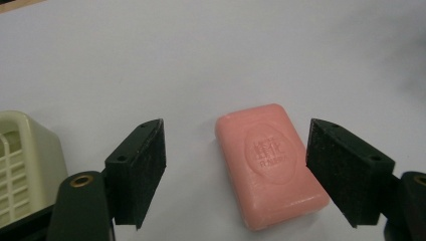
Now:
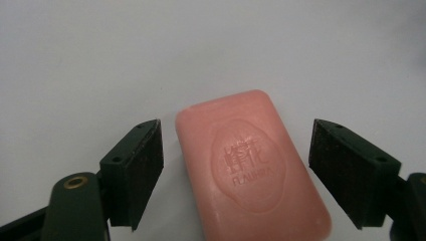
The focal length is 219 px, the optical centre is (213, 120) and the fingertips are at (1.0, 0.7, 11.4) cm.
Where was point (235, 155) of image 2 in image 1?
[261, 147]
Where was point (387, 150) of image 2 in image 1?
[380, 149]
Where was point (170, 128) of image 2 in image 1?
[212, 128]
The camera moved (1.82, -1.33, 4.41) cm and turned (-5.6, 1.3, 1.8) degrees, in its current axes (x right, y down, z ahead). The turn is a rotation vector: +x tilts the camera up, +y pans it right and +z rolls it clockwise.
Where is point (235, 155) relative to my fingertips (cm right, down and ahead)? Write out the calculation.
Same point in image 1: (261, 147)
Lens distortion: small
Corrected for the turn = (261, 147) rotated by (5.6, -1.3, -1.8) degrees = (256, 124)
Parallax in y = 124 - 155 = -31 px
Pixels from centre = 124 - 120 = 4 px
Depth = (focal length * move down - pixels from centre * move ahead) / parallax = (219 * (-1.33) - 4 * 4.41) / (-31) = (-291.27 - 17.64) / (-31) = -308.91 / (-31) = 10.0 cm
Right of the camera = (x - centre x) * depth / focal length = (235 - 213) * 10.0 / 219 = 1.0 cm
Down from the camera = (y - centre y) * depth / focal length = (155 - 120) * 10.0 / 219 = 1.6 cm
Offset = (right, down, depth) - fingertips = (1.0, 1.6, 10.0) - (1.0, 0.7, 11.4) = (0.0, 0.9, -1.4) cm
Between the fingers? yes
